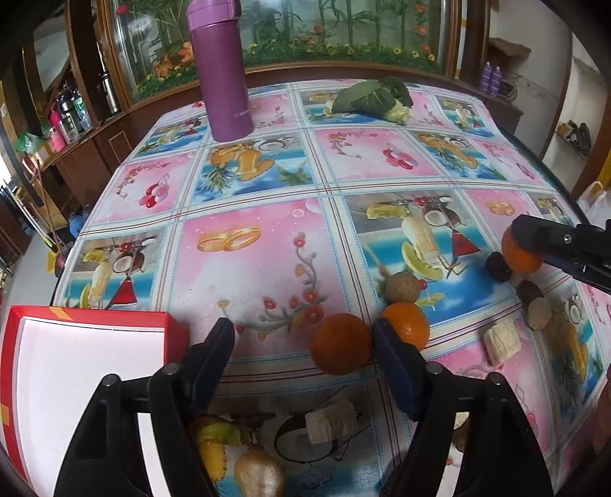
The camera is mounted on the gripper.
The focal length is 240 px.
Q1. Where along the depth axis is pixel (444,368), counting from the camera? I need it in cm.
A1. ~6.9 centimeters

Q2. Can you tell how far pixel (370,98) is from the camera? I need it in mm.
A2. ~300 millimeters

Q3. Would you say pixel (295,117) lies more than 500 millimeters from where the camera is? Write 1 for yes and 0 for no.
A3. 0

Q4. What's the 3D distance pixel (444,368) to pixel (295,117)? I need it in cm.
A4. ~38.0 centimeters

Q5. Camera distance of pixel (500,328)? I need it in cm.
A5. ~10.5 centimeters

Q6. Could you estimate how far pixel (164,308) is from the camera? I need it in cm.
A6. ~15.1 centimeters

